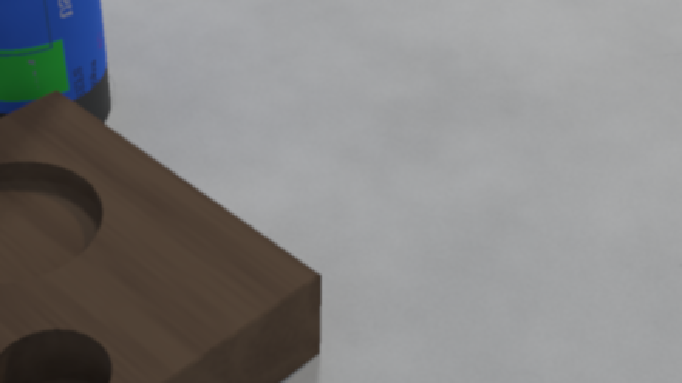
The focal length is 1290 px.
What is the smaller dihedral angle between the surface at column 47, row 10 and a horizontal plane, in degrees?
90
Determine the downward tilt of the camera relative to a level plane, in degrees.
40
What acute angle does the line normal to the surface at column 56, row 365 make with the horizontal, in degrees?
0
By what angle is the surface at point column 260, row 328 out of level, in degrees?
89
